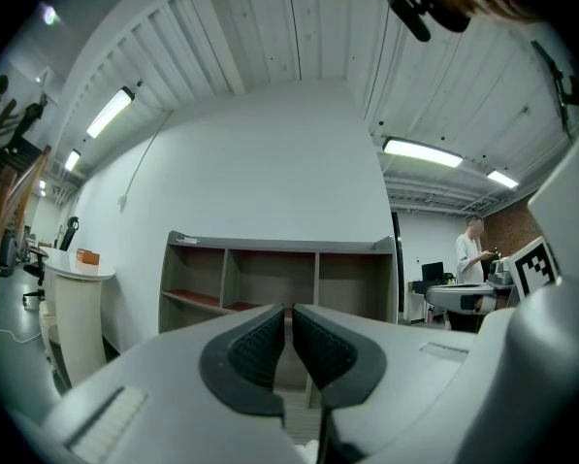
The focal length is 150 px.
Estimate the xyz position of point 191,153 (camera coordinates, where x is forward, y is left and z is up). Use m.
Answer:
(0.836, 0.685, 0.550)

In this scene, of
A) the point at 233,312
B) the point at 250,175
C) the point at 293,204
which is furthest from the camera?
the point at 250,175

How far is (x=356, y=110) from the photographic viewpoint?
31.66 inches

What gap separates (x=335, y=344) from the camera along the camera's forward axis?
0.191 feet

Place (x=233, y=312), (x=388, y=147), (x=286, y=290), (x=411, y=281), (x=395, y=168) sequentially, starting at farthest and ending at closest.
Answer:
(x=411, y=281), (x=395, y=168), (x=388, y=147), (x=286, y=290), (x=233, y=312)

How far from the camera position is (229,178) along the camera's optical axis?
0.720 metres

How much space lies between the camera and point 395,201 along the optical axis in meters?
2.919

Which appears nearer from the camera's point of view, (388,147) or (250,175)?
(250,175)

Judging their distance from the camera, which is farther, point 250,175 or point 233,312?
point 250,175

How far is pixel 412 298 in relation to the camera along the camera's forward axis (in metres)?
2.542

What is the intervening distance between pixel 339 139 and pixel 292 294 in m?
0.832

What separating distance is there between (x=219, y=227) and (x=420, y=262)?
4108mm

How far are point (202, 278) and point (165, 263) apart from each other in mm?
170

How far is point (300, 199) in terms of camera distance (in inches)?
25.02

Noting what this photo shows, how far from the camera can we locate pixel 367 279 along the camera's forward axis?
1.687 ft

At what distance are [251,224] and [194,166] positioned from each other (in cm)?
61.2

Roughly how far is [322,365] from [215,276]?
2.032ft

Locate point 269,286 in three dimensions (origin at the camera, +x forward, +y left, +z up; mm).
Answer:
(549, 79, -215)

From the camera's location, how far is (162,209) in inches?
28.66

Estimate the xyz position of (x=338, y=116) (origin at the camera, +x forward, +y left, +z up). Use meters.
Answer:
(0.791, -0.330, 0.766)

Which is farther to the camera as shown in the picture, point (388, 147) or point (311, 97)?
point (388, 147)

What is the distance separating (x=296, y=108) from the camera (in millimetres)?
852

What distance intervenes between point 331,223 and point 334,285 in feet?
0.810
